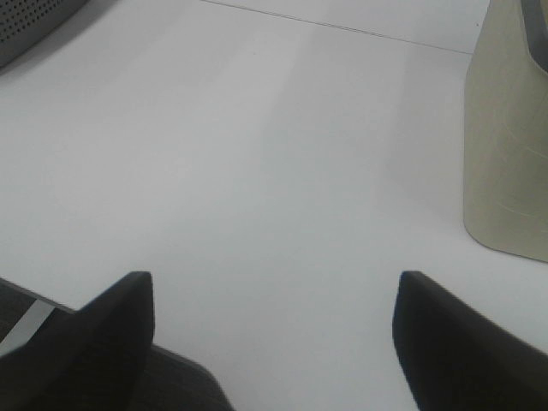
<question>So how far is the surface at [370, 389] from the surface at [444, 220]? Round it.</question>
<answer>19 cm</answer>
<question>What's the range from the camera to the surface at [444, 220]? Round it.</question>
<answer>43 cm</answer>
<question>Is the surface at [277, 92] in front of the surface at [325, 330], as seen from the camera?</question>
<answer>nope</answer>
